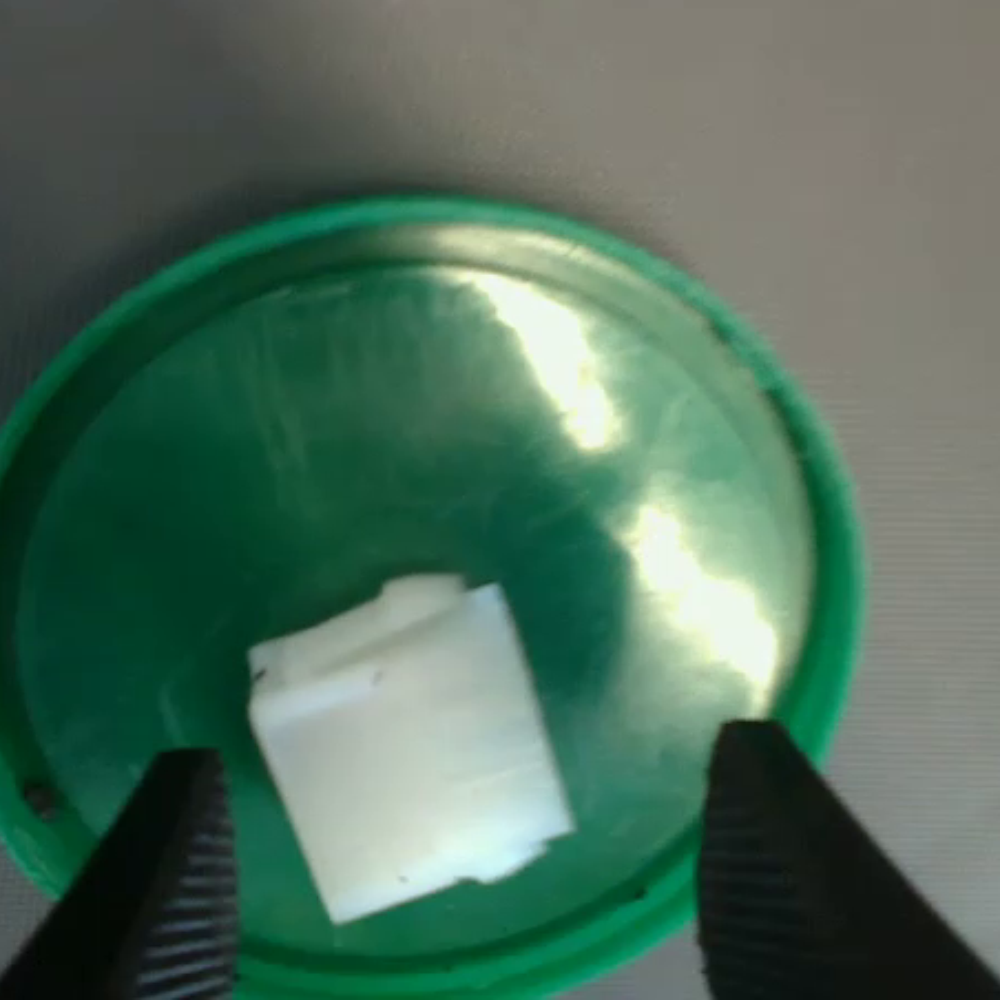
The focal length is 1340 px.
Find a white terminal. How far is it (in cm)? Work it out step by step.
Location: (408, 746)
Endpoints: (360, 607), (449, 885)
Span in the image = sqrt((449 - 360)^2 + (885 - 607)^2) = 292 px
Actual span: about 2.9 cm
Depth = focal length * actual span / span in the image = 1340 * 2.9 / 292 = 13.3 cm
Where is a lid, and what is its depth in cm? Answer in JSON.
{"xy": [290, 448], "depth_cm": 12.4}
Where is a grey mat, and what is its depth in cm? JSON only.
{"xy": [934, 138], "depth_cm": 12.2}
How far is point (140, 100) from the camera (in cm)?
11.4
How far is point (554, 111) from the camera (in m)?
0.118
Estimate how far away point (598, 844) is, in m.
0.143
